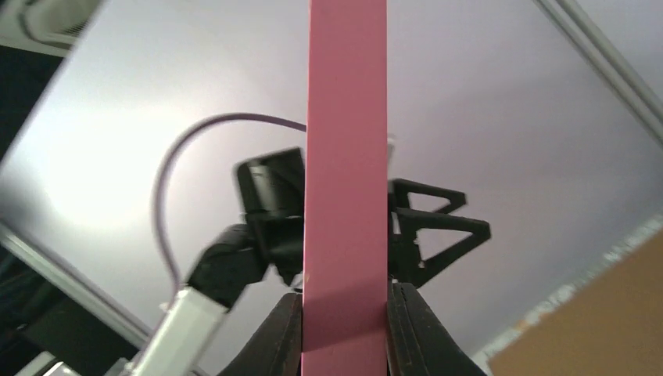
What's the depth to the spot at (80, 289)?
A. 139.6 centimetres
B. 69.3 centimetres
B
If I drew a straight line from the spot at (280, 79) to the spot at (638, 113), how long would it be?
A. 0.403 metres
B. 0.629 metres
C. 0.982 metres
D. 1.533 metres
B
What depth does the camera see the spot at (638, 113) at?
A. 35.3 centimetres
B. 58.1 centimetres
B
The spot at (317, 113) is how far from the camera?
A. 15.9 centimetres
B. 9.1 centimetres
B
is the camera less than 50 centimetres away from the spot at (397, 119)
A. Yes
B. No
B
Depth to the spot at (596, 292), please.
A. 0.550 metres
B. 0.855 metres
A
